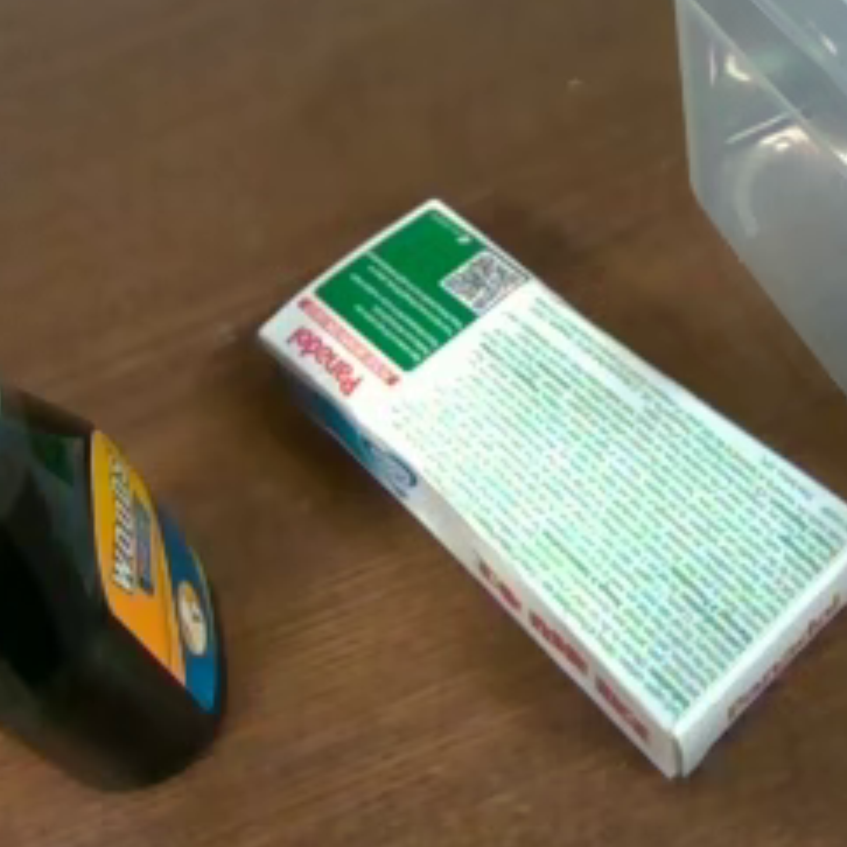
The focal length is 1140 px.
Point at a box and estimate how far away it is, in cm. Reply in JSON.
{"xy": [659, 547], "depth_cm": 19.8}
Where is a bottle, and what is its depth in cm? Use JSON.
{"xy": [40, 579], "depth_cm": 16.3}
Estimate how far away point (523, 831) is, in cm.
19.9
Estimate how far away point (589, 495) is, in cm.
20.6
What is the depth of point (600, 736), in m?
0.206
